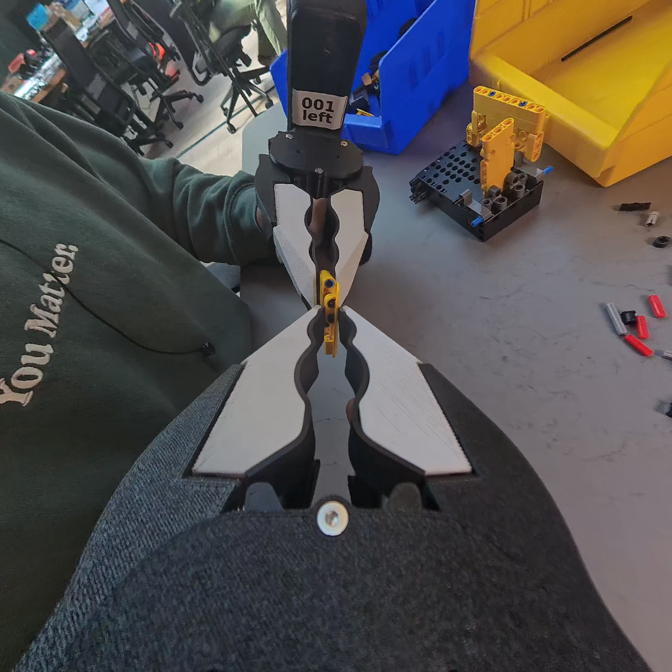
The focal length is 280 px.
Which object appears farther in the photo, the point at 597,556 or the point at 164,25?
the point at 164,25

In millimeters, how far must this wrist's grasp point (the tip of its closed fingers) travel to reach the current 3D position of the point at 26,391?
188

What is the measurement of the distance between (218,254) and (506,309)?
0.339 m

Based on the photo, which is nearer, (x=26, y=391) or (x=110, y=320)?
(x=26, y=391)

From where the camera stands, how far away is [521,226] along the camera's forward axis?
252 mm

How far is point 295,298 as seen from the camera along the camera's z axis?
336 mm

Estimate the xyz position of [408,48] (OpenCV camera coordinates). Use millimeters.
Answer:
(71, -282, 276)

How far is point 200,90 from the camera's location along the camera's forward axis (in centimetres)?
323.9

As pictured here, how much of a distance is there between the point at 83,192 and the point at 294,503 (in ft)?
1.086

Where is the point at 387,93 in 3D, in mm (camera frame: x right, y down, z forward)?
(53, -250, 291)

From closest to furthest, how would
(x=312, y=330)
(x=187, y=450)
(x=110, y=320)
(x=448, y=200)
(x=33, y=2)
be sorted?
(x=187, y=450), (x=312, y=330), (x=110, y=320), (x=448, y=200), (x=33, y=2)

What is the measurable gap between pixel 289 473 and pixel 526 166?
0.296m

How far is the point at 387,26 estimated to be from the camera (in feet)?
1.451

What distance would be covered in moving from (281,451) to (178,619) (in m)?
0.031

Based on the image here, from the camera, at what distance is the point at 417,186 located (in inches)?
11.63

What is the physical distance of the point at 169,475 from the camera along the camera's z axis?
0.062 metres

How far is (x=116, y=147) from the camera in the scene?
32.0cm

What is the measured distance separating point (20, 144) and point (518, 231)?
42.2 cm

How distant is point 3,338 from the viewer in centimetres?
16.6

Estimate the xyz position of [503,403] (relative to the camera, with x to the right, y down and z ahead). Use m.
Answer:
(0.121, 0.049, 0.204)

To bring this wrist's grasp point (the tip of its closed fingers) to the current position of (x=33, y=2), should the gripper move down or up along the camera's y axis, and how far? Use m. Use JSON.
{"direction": "up", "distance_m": 4.274}

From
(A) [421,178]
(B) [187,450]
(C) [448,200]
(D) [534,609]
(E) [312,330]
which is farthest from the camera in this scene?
(A) [421,178]

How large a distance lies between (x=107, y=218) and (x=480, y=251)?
349mm

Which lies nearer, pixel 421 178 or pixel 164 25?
pixel 421 178

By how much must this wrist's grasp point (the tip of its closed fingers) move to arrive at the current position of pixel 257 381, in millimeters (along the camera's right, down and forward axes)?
(-24, 29, -65)

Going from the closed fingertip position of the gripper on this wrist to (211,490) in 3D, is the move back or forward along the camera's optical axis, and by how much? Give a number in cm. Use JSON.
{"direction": "back", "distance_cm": 9.3}

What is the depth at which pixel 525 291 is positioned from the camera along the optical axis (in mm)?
228
